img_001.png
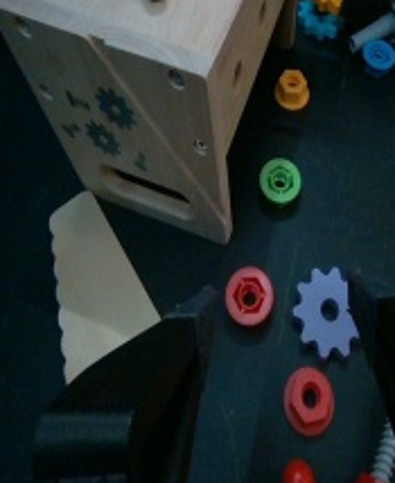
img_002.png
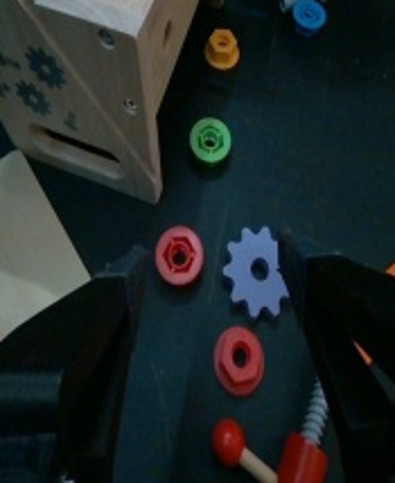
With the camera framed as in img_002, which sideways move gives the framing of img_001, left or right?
Left
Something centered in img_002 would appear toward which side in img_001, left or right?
Right
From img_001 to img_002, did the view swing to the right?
Yes
